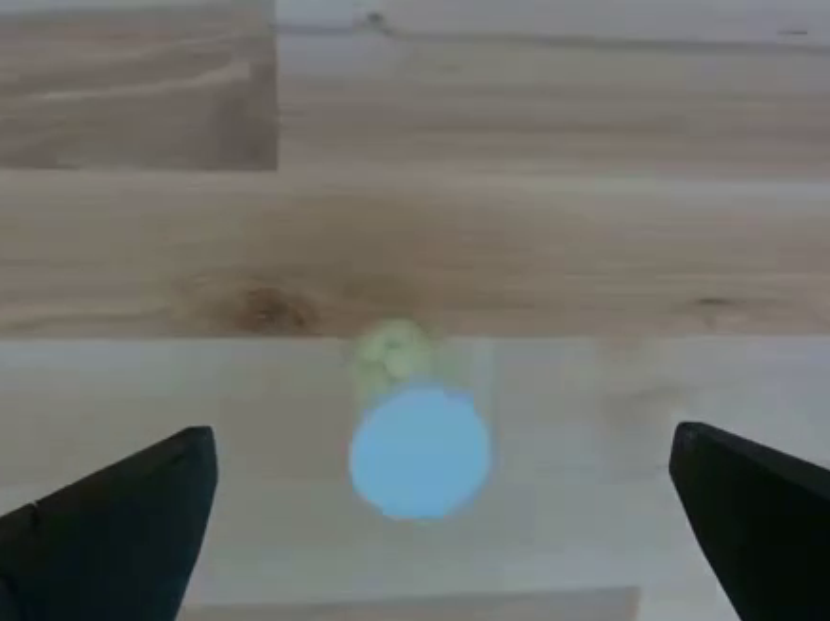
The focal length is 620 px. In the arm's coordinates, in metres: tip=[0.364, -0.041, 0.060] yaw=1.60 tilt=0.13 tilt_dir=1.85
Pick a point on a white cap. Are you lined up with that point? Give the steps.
White cap: at (421, 451)
Spot straight below the gripper: (442, 446)
Gap right in the picture: about -0.004 m
Gap up in the picture: about -0.001 m
Picture right, in the arm's axes = (cos(yaw), sin(yaw)) = (cos(1.60), sin(1.60)) = (-0.029, 1.000)
Picture up, in the arm's axes = (-sin(yaw), cos(yaw)) = (-1.000, -0.029)
Move = gap right * picture right + gap up * picture up = -0.004 * (-0.029, 1.000) + (-0.001) * (-1.000, -0.029) = (0.001, -0.004) m
Goal = tip + move = (0.364, -0.041) + (0.001, -0.004) = (0.365, -0.045) m
Distance to move = sqrt(0.001^2 + (-0.004)^2) = 0.004 m
Lined up (within 0.02 m)? 0.004 < 0.02, so yes
